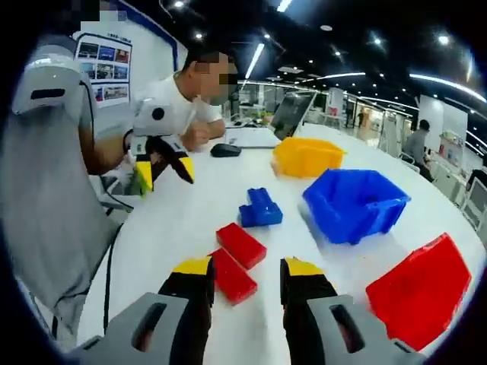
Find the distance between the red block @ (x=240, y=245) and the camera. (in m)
Maybe 0.18 m.

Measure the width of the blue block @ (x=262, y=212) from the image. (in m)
Close to 0.06 m.

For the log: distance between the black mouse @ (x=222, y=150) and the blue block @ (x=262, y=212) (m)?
Estimated: 0.32 m.

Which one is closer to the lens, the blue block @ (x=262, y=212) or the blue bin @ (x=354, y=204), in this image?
The blue block, it seems.

